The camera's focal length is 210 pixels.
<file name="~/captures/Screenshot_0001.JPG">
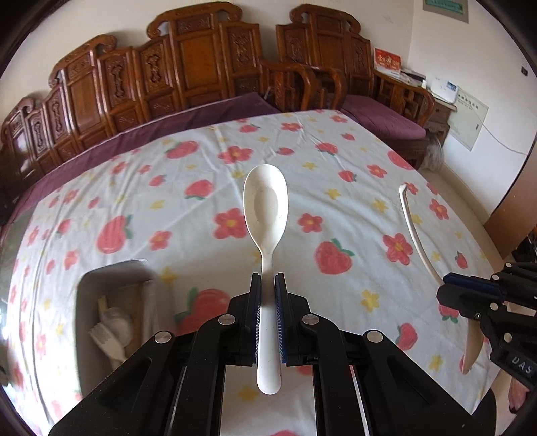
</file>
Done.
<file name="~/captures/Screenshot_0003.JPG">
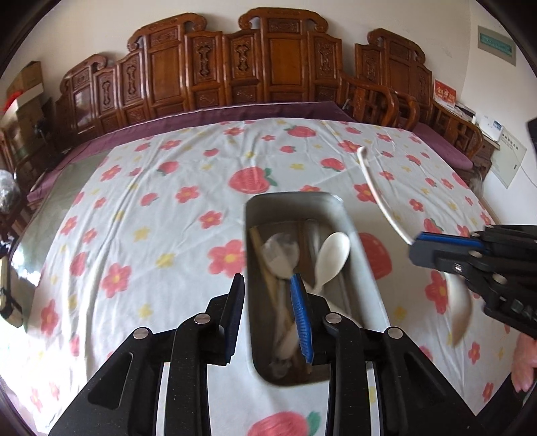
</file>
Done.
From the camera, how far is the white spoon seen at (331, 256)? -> Approximately 226 mm
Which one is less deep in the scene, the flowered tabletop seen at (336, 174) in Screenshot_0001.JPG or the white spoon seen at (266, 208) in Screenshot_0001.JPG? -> The white spoon
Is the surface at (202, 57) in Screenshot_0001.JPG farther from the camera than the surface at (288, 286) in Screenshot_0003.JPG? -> Yes
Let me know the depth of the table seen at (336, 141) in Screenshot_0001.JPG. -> Approximately 434 mm
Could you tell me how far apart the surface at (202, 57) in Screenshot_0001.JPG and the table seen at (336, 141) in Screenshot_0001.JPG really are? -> Approximately 920 mm
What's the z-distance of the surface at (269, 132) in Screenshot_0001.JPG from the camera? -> Approximately 457 mm
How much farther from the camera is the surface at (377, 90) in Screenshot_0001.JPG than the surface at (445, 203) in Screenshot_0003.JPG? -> 725 mm
